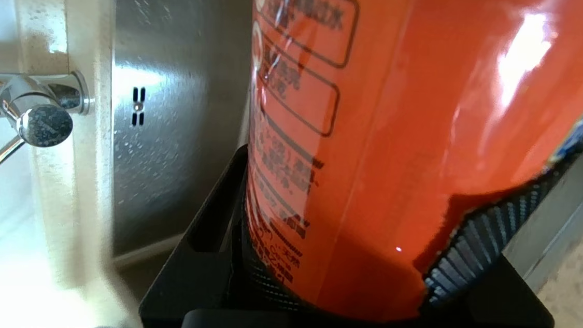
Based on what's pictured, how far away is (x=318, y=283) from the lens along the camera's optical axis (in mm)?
65

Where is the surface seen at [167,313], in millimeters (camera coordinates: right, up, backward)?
(-25, -30, -66)

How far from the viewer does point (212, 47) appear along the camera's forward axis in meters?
0.404

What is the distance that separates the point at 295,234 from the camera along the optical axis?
0.062 metres

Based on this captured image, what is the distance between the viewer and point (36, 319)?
0.547 metres

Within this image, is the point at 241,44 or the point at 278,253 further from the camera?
the point at 241,44

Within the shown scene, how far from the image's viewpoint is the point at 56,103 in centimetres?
33.4

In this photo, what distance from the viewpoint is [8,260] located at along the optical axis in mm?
473

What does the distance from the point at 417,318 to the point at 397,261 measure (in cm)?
2.0

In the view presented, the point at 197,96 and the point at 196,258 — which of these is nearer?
the point at 196,258

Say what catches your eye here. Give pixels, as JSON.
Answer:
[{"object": "bottle", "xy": [402, 133]}]

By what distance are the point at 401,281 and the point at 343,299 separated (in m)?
0.012

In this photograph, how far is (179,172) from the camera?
0.460 metres

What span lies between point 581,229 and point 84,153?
496 millimetres

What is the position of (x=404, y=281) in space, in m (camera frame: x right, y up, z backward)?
(0.021, -0.022, -0.062)

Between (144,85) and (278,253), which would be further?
(144,85)

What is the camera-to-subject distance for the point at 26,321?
0.536 metres

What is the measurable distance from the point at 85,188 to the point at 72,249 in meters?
0.134
